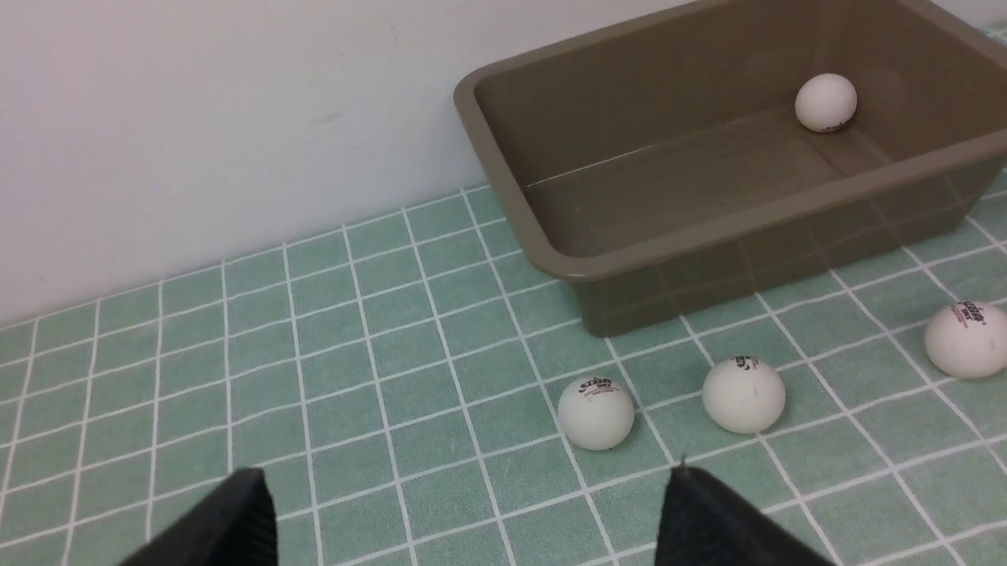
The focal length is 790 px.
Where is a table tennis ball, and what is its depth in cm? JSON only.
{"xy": [744, 387], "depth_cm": 40.0}
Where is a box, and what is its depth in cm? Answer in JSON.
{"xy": [681, 200], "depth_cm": 55.6}
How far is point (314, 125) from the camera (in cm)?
55.8
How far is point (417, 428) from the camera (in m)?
0.466
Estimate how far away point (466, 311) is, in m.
0.525
